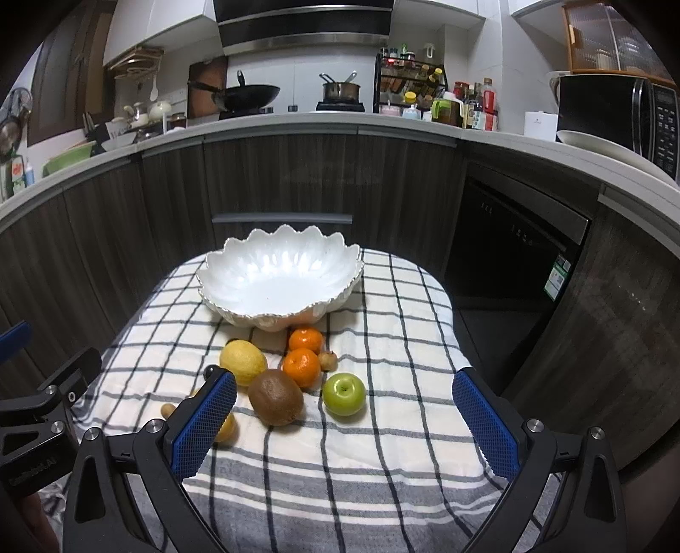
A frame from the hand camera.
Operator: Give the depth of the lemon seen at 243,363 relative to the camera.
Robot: The depth is 276 mm.
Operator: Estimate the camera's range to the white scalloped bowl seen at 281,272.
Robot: The depth is 515 mm.
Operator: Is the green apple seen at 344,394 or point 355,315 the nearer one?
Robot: The green apple seen at 344,394, by the look of it.
